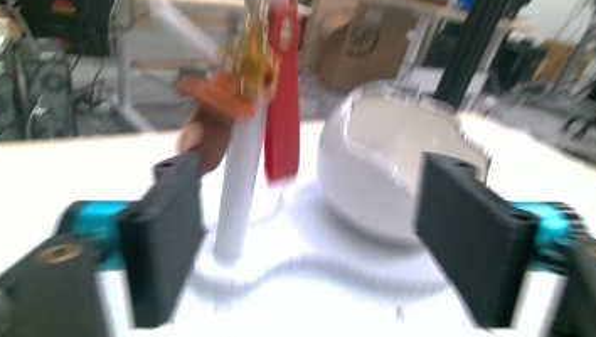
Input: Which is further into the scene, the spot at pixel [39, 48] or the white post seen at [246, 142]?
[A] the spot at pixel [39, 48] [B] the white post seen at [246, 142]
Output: A
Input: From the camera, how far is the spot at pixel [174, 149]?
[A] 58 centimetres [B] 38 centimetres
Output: B
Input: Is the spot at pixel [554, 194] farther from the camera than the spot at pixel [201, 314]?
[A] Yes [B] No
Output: A
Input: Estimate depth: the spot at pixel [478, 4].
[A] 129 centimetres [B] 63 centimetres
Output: A
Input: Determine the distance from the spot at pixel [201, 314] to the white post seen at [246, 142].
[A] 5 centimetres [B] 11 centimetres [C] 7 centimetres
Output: B
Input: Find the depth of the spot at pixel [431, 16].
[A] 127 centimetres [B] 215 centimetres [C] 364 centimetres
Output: B
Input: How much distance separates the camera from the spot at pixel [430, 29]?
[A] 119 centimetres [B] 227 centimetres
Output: B
